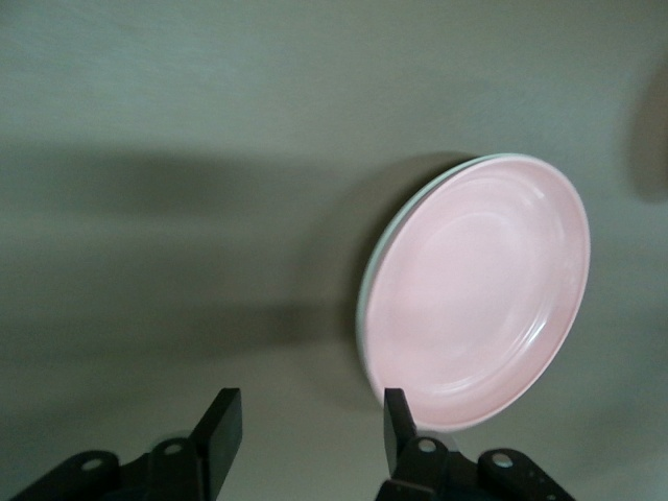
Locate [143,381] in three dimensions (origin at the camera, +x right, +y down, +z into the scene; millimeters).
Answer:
(-112, 73, 231)

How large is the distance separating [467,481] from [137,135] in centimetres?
19.7

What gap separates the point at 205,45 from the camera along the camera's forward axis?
19.4cm

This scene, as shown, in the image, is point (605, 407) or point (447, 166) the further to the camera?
point (605, 407)

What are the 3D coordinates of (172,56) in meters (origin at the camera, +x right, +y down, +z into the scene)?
(-0.078, -0.094, 0.190)

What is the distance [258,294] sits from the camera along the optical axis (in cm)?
24.2

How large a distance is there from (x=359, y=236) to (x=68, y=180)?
15.8 centimetres

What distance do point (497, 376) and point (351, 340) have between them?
5.05 inches

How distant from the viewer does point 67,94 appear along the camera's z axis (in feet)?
0.59

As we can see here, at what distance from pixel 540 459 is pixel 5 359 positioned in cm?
45.4

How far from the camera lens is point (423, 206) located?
23.7 centimetres

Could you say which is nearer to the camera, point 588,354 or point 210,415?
point 210,415

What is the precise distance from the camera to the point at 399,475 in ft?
0.32

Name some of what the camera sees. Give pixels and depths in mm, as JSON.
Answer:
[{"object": "pink plate", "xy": [475, 292], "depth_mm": 293}]

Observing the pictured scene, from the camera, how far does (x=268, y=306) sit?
0.25 m

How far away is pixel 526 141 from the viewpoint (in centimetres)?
28.3

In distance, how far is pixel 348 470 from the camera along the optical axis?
313 mm

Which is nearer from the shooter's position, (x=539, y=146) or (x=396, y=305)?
(x=396, y=305)
